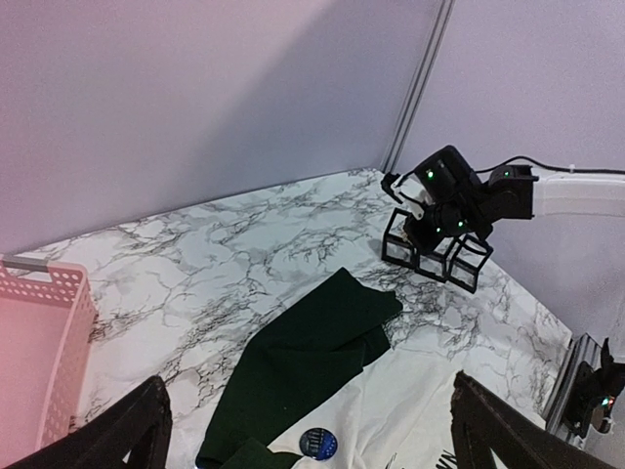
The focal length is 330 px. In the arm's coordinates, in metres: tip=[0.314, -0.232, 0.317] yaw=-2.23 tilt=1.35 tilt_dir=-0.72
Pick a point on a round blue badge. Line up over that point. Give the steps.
Round blue badge: pixel (317, 444)
Spot straight below the gripper: below the image
Offset right in the image ≈ 0.082 m
Offset up in the image ≈ 0.069 m
Image right, in the arm's axes = (cos(yaw), sin(yaw)) = (cos(-2.23), sin(-2.23)) = (-0.612, -0.790)
Image up, in the arm's axes = (-sin(yaw), cos(yaw)) = (0.790, -0.612)
Move = offset right * image right + offset up * image up = 0.082 * (-0.612, -0.790) + 0.069 * (0.790, -0.612) = (0.004, -0.107) m
Goal = tip + move = (0.314, -0.232) + (0.004, -0.107) = (0.318, -0.339) m
Distance to move = sqrt(0.004^2 + (-0.107)^2) = 0.107 m
Lined up to begin with (within 0.02 m)? 0.107 >= 0.02, so no
